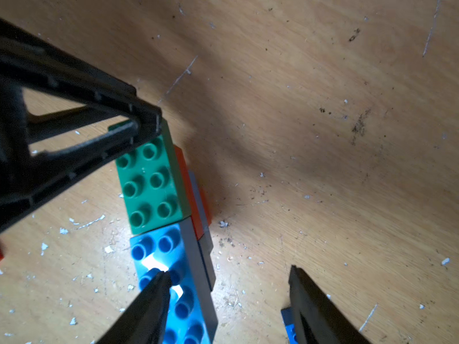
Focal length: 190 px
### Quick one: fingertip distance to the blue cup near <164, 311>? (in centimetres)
can't see any blue cup

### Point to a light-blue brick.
<154, 248>

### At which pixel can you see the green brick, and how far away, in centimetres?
<151, 181>, 11.0 centimetres

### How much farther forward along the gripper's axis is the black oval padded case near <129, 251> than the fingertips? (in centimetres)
black oval padded case not visible

